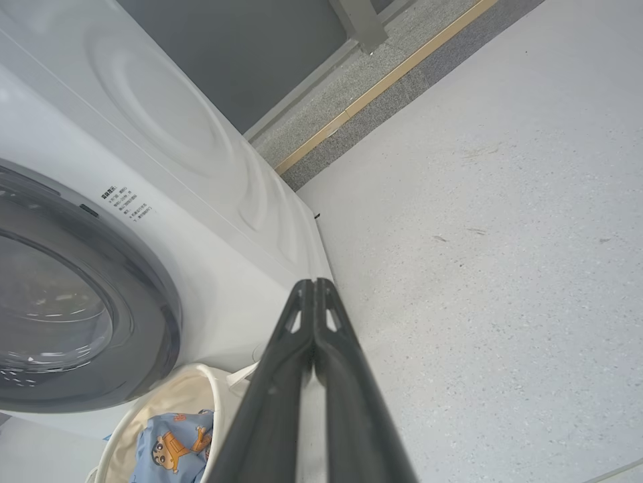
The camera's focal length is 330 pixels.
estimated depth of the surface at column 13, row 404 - 52.7 centimeters
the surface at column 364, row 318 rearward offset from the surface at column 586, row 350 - 24.1 centimeters
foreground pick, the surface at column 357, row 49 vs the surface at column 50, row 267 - The surface at column 50, row 267
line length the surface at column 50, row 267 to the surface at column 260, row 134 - 96.6 centimeters
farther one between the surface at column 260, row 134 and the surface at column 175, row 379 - The surface at column 260, row 134
